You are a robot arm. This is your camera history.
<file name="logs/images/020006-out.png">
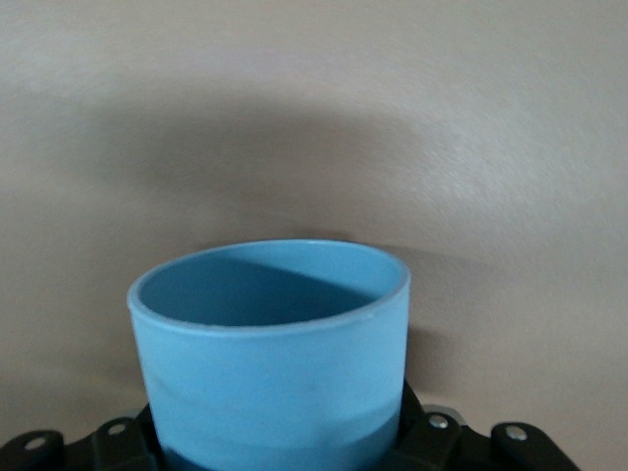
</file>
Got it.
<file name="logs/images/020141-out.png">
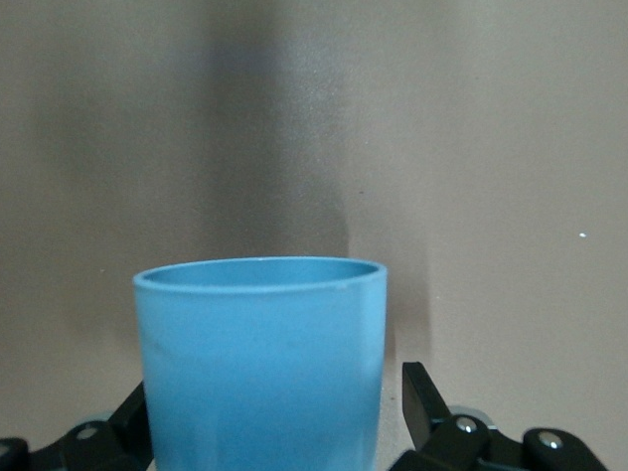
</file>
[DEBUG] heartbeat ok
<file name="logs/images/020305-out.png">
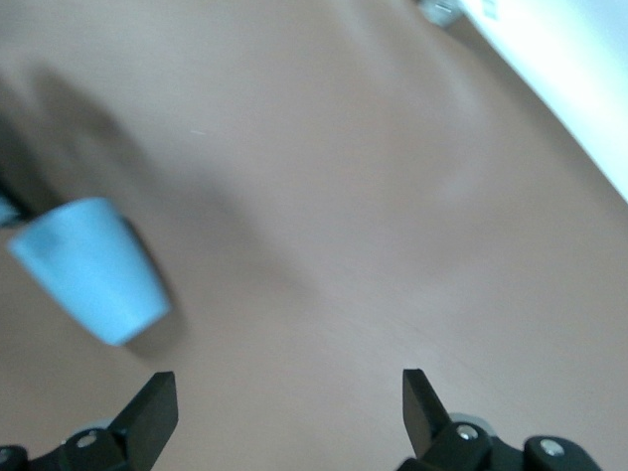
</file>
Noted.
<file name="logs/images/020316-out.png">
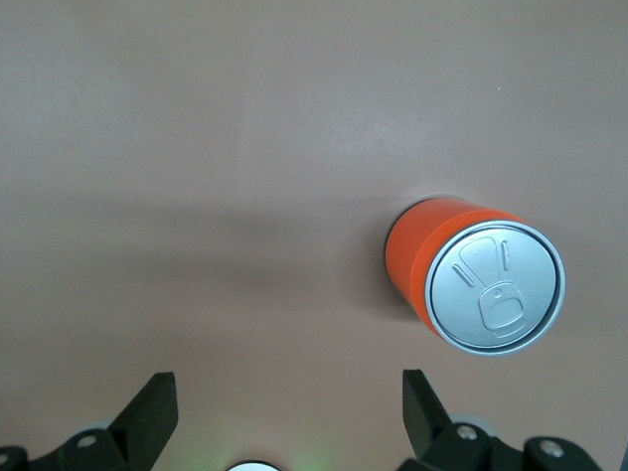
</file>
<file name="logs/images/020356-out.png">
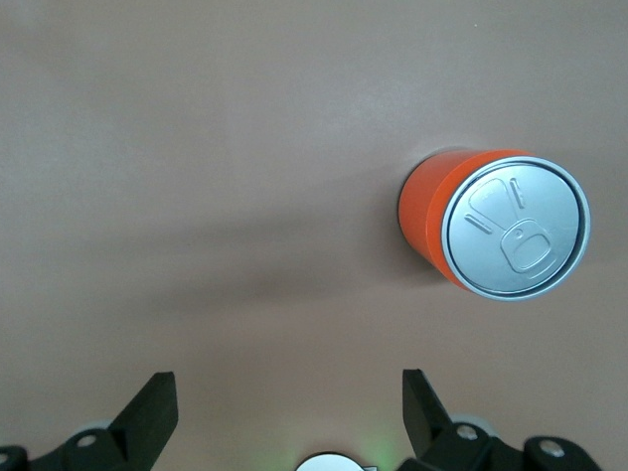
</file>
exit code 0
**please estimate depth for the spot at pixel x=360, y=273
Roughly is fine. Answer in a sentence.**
That's 64 centimeters.

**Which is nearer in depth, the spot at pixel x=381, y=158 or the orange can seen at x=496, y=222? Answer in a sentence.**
The orange can seen at x=496, y=222 is closest.

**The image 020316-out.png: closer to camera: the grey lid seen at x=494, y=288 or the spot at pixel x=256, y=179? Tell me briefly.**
Looks like the grey lid seen at x=494, y=288.

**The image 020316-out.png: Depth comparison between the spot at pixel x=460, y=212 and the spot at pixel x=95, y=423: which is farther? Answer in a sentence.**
That's the spot at pixel x=95, y=423.

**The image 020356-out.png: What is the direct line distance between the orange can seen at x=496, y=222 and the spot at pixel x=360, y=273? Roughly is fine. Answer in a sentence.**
The distance is about 25 centimeters.

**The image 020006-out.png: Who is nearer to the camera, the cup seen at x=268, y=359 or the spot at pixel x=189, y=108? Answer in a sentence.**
I'd say the cup seen at x=268, y=359.

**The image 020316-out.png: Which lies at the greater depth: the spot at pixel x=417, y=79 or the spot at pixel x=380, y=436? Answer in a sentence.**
The spot at pixel x=380, y=436 sits farther back.

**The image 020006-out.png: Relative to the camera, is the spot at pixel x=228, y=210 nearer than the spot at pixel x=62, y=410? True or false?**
true

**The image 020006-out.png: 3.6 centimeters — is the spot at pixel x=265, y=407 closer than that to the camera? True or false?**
false

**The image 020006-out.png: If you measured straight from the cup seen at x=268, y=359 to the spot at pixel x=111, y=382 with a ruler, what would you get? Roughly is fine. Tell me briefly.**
Around 13 centimeters, point to point.

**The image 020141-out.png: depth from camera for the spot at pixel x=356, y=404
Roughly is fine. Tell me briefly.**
11 centimeters from the camera.

